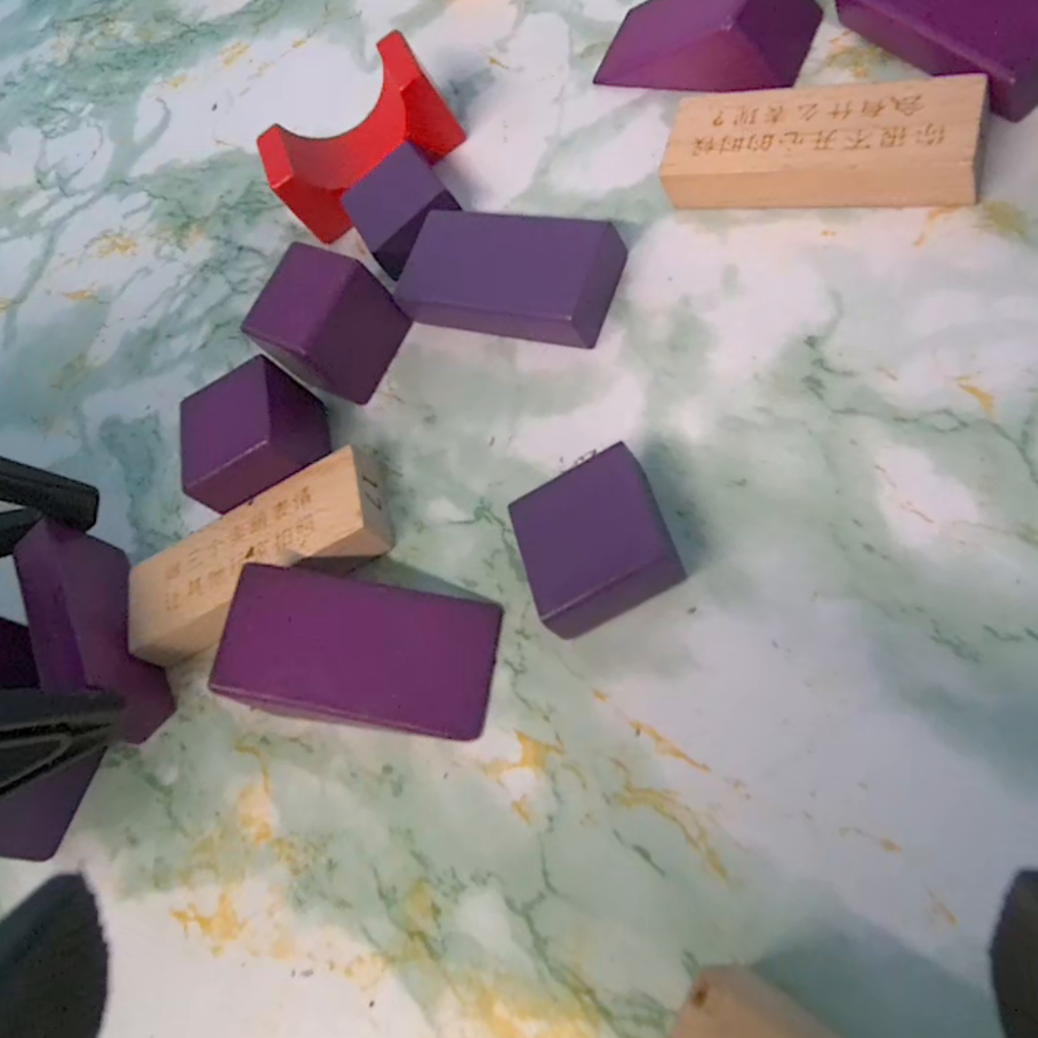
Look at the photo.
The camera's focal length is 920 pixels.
In this photo, the way the tan block at pixel [878, 140] must go, left or right, to reach the purple cube at pixel [595, 541] is left.
The vertical direction in the picture that takes the purple cube at pixel [595, 541] to the tan block at pixel [878, 140] is up.
